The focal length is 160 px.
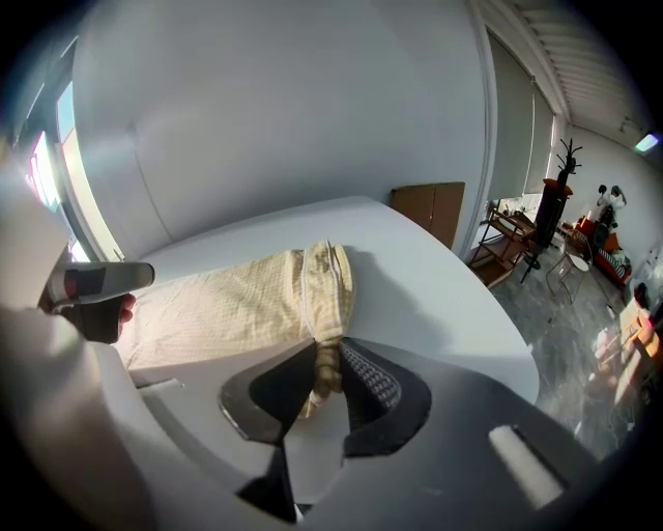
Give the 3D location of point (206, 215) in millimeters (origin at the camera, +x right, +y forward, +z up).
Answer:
(-515, 537, 199)

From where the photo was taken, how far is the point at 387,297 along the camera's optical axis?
0.175m

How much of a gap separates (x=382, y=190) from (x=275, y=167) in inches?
19.02

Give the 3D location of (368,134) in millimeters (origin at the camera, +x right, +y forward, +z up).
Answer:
(154, 525, 525)

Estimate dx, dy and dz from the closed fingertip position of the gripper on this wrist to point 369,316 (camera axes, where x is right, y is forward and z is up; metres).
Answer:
(0.048, 0.054, -0.005)

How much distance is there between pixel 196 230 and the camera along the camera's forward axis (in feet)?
1.819

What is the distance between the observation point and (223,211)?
0.550 meters

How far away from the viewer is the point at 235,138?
1.384 ft

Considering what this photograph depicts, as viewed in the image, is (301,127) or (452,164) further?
(452,164)

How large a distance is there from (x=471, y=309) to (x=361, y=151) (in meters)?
0.666

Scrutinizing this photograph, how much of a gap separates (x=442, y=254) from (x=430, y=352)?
156 millimetres

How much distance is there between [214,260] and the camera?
317mm

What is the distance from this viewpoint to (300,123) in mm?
453

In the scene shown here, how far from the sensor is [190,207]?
499 millimetres

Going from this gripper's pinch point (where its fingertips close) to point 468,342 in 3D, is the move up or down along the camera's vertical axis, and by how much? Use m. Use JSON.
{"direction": "down", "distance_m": 0.024}

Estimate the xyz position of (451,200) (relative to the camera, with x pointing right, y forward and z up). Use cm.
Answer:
(74.8, 79.3, 38.7)

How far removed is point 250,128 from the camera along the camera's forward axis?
416 millimetres

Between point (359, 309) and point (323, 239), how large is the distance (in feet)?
0.570

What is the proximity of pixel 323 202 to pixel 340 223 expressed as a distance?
0.193m

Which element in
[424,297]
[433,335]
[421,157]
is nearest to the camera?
[433,335]

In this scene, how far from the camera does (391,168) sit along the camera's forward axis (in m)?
0.630

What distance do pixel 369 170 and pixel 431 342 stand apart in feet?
2.262

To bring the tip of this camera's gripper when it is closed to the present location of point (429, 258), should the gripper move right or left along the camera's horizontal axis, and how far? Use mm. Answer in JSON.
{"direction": "right", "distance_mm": 154}

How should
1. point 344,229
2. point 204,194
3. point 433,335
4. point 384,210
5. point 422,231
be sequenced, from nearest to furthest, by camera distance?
point 433,335 → point 422,231 → point 344,229 → point 384,210 → point 204,194

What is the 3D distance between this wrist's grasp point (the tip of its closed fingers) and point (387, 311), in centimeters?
8.8

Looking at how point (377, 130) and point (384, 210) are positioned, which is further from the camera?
point (377, 130)

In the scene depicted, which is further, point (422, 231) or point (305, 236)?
point (305, 236)
